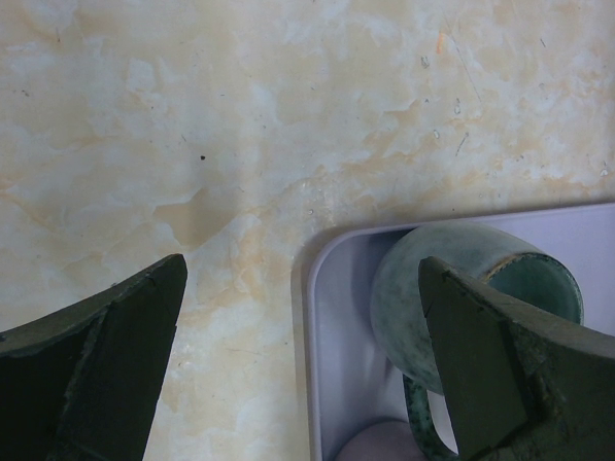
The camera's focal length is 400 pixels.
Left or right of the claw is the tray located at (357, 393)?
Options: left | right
right
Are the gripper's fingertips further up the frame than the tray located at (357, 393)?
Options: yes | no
yes
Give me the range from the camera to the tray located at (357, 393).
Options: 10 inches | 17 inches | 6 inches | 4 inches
10 inches
